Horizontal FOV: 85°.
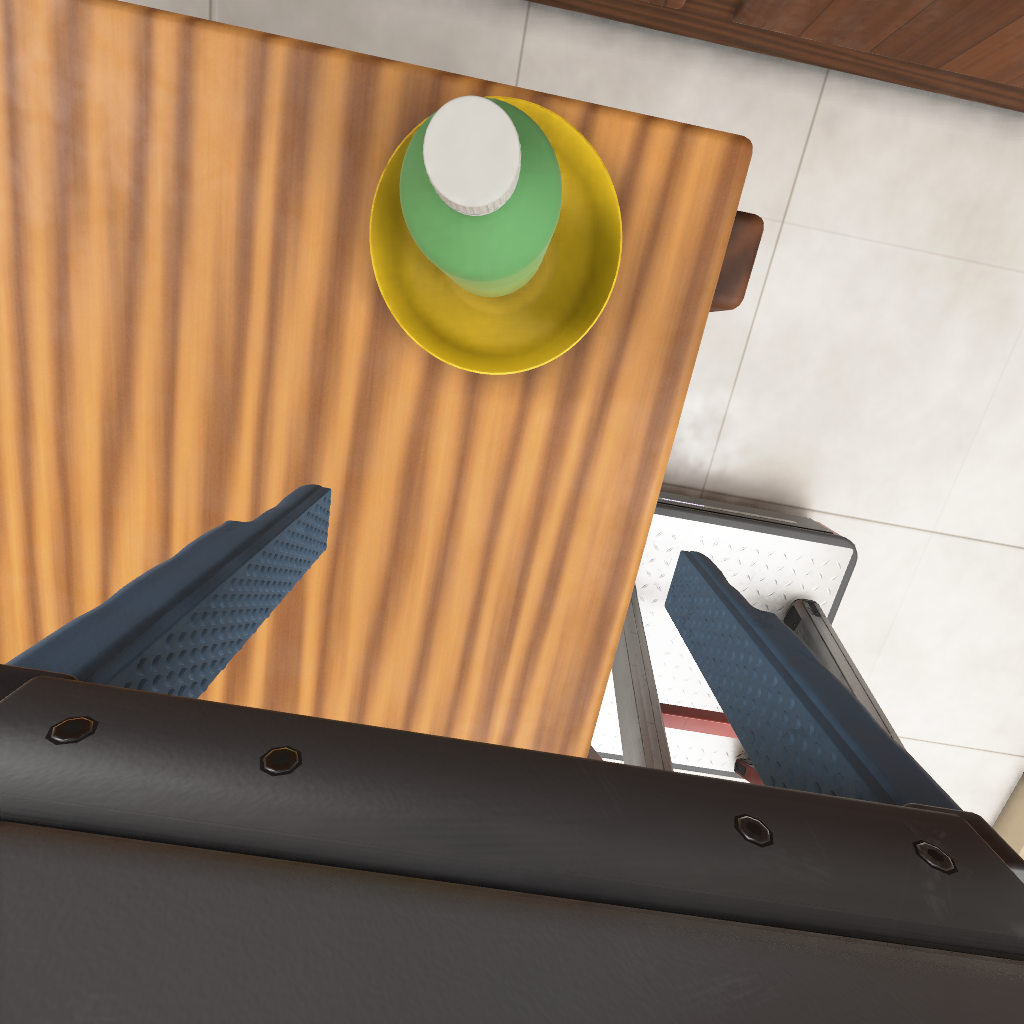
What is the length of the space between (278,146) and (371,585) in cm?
36.7

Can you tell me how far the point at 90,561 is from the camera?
1.730 ft

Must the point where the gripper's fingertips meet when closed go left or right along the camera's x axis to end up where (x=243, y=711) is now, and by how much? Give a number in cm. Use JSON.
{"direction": "left", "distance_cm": 3.2}

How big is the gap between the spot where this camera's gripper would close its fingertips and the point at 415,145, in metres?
0.212

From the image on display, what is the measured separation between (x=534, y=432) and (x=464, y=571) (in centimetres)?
14.7

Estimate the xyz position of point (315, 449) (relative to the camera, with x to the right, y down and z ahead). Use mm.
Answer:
(-174, -55, 494)

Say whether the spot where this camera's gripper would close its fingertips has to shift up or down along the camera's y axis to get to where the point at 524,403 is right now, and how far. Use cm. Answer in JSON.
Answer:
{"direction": "up", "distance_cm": 10.7}

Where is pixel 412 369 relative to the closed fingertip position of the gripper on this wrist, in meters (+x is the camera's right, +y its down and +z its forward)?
(-0.081, -0.134, 0.266)

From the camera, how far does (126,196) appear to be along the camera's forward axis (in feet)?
1.423

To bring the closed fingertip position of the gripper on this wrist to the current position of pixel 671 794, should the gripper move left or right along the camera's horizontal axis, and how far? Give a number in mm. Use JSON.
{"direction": "right", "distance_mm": 24}

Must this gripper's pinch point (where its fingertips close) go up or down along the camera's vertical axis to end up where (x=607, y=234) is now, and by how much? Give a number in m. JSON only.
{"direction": "up", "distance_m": 0.216}

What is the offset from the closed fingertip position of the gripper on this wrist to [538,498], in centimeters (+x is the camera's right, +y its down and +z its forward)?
(2.7, -2.6, 30.0)

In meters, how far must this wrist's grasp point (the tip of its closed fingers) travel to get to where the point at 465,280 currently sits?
0.180

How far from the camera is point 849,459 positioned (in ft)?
4.039

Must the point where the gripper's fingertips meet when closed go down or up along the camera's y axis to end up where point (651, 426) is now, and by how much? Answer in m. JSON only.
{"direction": "up", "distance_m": 0.088}

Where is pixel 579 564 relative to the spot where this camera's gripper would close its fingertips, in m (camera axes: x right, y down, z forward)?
(0.067, 0.036, 0.320)

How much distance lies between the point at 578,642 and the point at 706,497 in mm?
813

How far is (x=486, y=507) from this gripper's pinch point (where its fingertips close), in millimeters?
304

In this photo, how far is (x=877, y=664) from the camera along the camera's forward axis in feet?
4.560

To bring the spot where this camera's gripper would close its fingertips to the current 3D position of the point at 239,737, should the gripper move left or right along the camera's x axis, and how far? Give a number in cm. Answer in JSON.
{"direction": "left", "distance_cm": 3.0}
